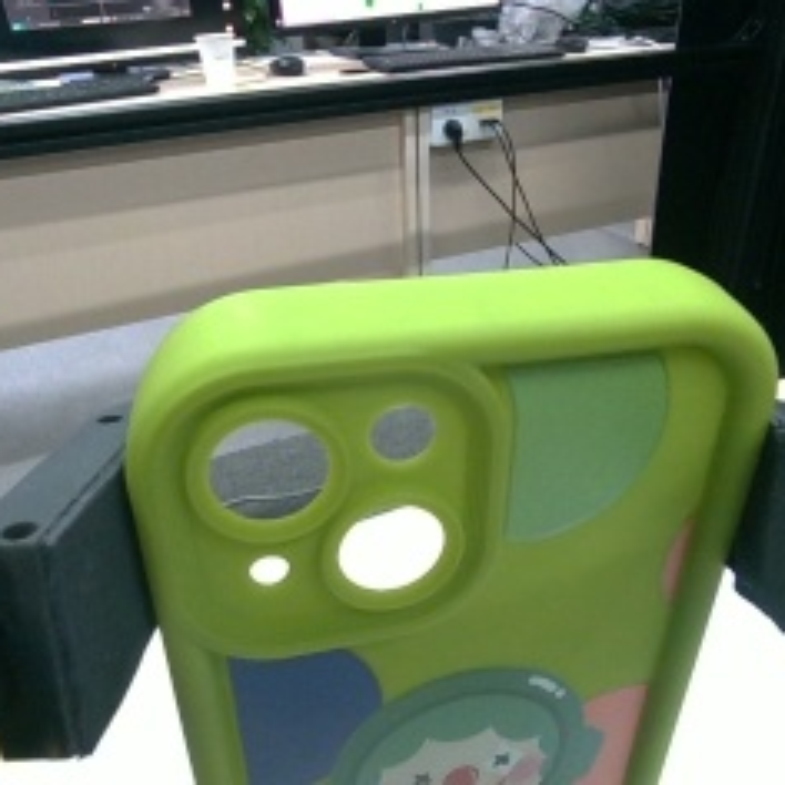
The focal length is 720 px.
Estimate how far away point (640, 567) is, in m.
0.093
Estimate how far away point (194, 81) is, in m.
1.469
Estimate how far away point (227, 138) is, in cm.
137.8
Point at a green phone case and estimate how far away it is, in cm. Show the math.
Pixel: (450, 537)
Edge pixels: (138, 522), (736, 522)
Size in the image = 736 - 138 = 598 px
Actual size ≈ 7.3 cm
Distance = focal length * actual size / size in the image = 720 * 7.3 / 598 = 8.8 cm
